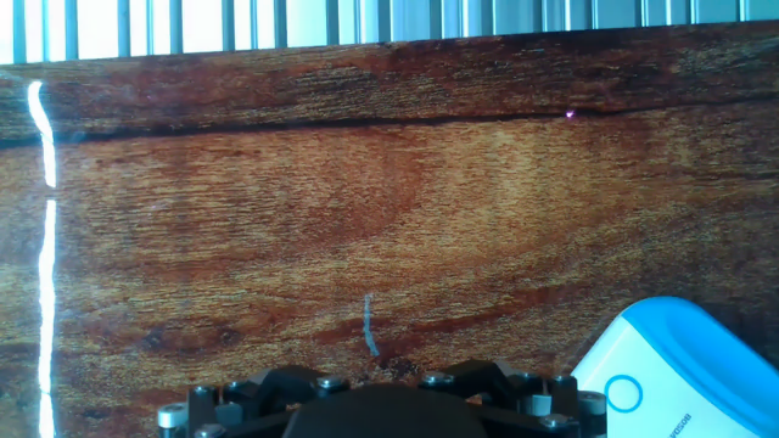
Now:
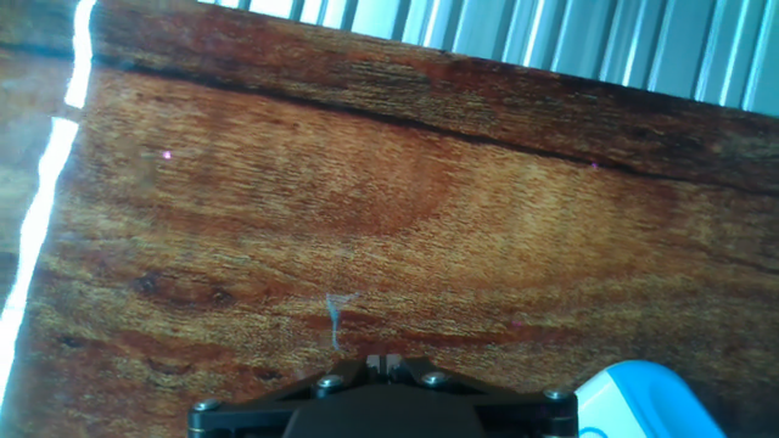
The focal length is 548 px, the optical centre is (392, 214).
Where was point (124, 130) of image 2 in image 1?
[94, 199]
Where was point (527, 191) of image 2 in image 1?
[500, 159]
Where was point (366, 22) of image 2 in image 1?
[300, 35]
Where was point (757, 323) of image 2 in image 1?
[759, 230]
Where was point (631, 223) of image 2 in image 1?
[609, 164]
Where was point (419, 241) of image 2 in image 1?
[407, 234]
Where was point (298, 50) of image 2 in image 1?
[240, 78]
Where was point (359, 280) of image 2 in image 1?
[358, 286]
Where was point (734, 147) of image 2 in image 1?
[692, 63]
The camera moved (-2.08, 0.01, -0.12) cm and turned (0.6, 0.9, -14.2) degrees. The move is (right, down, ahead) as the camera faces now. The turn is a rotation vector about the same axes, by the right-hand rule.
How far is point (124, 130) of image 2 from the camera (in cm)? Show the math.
Same point in image 1: (94, 199)
Lens distortion: small
Without the rotation = (94, 199) rotated by (-0.6, -0.9, 14.2) degrees = (95, 130)
Disparity in x = 95 - 124 = -29 px
Pixels from centre = 95 - 392 = -297 px
Depth = (focal length × move right - pixels from centre × move ahead) / disparity = (548 × (-2.08) - (-297) × (-0.12)) / (-29) = (-1139.84 - 35.64) / (-29) = -1175.48 / (-29) = 40.5 cm
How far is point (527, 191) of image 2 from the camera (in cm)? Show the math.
Same point in image 1: (500, 159)
Lens distortion: small
Without the rotation = (500, 159) rotated by (-0.6, -0.9, 14.2) degrees = (501, 192)
Disparity in x = 501 - 527 = -26 px
Pixels from centre = 501 - 392 = 109 px
Depth = (focal length × move right - pixels from centre × move ahead) / disparity = (548 × (-2.08) - 109 × (-0.12)) / (-26) = (-1139.84 - (-13.08)) / (-26) = -1126.76 / (-26) = 43.3 cm
